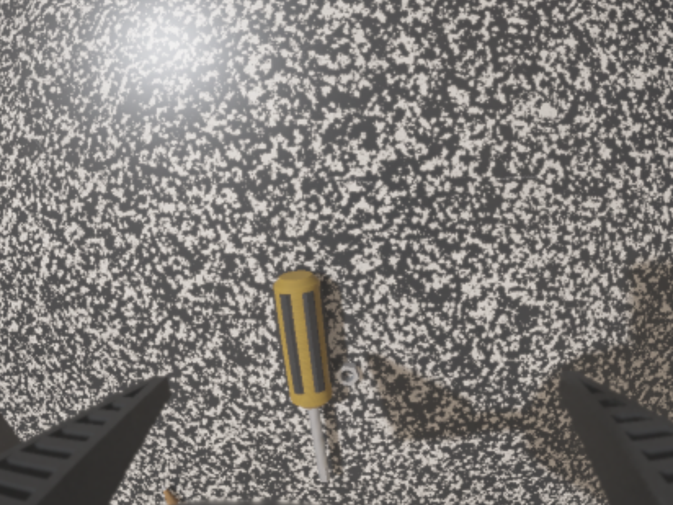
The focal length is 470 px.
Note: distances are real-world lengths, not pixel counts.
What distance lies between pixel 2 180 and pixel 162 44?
115 mm

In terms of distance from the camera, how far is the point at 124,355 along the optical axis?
0.752 ft

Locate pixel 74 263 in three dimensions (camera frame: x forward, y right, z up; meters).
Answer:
(0.219, -0.135, -0.003)

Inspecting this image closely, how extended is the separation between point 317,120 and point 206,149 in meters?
0.05

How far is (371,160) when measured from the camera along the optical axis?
0.641 feet

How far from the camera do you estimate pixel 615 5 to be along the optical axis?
167 mm

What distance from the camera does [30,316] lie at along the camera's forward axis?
0.753 feet

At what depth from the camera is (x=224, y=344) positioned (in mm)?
222

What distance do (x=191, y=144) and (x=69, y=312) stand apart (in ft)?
0.37

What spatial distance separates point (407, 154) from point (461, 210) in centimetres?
3.3

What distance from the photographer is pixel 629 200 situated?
7.39 inches

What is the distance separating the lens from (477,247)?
20.0cm

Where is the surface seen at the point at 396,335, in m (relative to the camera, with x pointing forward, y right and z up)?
(0.213, 0.027, -0.038)

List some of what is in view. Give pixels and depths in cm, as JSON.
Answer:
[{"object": "nut", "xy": [350, 368], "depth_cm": 21.4}, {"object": "screwdriver", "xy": [304, 350], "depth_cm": 19.7}]

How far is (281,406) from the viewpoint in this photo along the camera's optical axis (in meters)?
0.23
